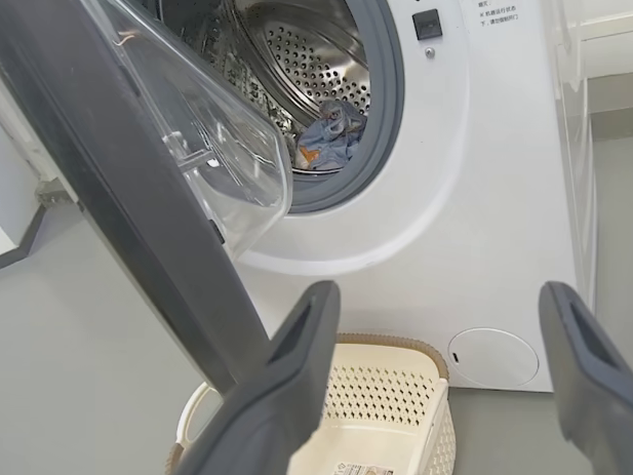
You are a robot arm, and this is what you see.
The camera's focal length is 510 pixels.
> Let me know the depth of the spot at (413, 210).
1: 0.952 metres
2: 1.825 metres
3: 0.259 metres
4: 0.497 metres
4
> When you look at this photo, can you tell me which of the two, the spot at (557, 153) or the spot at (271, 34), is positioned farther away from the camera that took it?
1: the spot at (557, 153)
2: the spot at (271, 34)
2
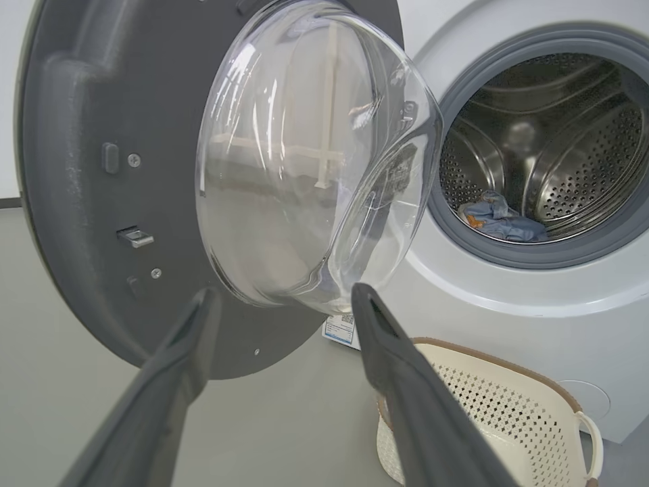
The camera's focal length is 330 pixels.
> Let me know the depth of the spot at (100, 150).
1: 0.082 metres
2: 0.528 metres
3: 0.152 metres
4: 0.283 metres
3
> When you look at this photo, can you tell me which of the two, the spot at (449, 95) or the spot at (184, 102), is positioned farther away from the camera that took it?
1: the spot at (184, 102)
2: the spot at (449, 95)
2
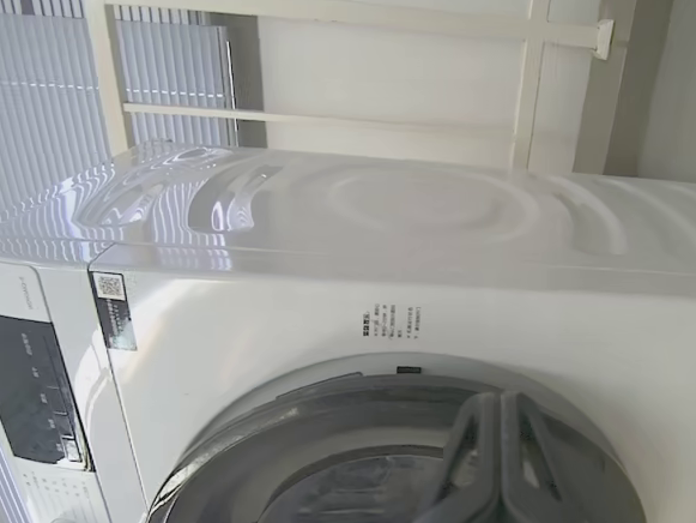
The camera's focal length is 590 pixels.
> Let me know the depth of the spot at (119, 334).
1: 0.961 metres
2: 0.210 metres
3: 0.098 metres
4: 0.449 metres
4
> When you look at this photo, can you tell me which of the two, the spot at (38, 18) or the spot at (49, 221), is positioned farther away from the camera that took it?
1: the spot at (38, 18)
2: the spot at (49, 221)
1
